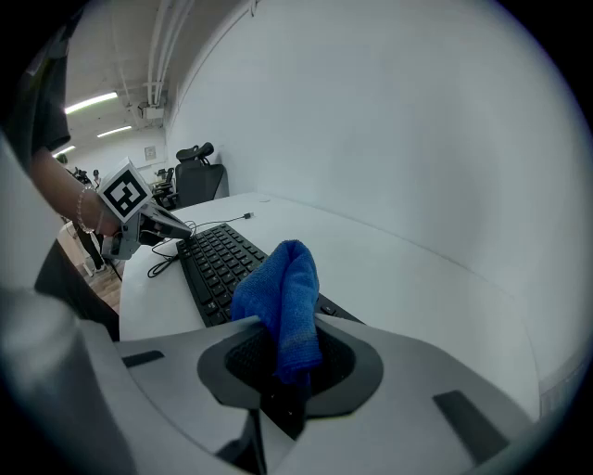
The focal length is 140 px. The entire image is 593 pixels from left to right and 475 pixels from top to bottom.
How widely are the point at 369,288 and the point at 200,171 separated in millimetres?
1222

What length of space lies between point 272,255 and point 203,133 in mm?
1586

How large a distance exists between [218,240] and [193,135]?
1.83 meters

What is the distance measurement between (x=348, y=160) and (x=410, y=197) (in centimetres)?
20.5

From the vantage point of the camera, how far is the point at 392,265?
25.0 cm

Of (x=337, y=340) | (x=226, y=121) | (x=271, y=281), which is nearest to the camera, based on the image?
(x=337, y=340)

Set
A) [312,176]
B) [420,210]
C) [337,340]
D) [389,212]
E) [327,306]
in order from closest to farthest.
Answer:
[337,340], [327,306], [420,210], [389,212], [312,176]

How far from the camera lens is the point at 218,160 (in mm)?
930

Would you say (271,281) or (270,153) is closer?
(271,281)

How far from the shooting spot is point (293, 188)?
0.57 metres

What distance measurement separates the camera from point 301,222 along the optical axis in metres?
0.40

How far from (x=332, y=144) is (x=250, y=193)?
445 millimetres

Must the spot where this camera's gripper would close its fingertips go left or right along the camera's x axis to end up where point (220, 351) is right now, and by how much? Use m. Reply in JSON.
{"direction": "left", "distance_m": 0.026}

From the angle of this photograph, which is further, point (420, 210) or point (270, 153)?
point (270, 153)

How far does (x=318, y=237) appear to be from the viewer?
1.083 feet

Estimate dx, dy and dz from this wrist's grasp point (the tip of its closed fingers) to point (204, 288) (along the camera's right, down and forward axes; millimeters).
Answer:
(-124, 15, 72)

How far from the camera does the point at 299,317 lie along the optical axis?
0.08 m

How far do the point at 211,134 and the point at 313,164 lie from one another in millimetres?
1048

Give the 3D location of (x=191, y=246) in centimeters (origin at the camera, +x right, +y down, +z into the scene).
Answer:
(-21.8, 1.0, 25.9)

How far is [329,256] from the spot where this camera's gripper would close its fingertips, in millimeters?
187

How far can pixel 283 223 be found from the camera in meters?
0.39

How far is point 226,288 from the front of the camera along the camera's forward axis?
7.29 inches

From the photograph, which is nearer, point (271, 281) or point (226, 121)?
point (271, 281)

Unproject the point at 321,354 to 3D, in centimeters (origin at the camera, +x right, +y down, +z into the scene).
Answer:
(1.5, 6.4, 6.6)

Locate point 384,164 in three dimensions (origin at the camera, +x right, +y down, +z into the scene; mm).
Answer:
(243, -205, 309)

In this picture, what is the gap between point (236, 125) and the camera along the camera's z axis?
2.173 feet

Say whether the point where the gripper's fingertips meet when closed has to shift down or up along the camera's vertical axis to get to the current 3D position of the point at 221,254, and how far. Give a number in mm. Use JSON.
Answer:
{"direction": "up", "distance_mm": 29}
